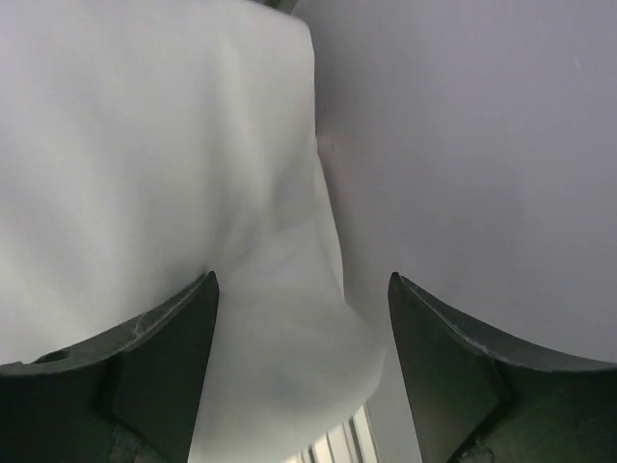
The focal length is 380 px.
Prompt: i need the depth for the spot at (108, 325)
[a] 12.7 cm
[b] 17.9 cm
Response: a

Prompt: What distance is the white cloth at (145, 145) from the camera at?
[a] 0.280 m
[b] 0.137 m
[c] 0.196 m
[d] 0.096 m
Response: b

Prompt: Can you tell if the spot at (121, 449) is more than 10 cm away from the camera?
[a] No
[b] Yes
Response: a

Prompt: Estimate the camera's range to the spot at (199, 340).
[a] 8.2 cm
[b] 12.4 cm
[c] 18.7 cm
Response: b

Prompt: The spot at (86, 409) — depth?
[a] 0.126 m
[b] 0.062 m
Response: b

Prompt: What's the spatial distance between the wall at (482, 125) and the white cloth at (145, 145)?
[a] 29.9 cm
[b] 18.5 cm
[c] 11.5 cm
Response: c

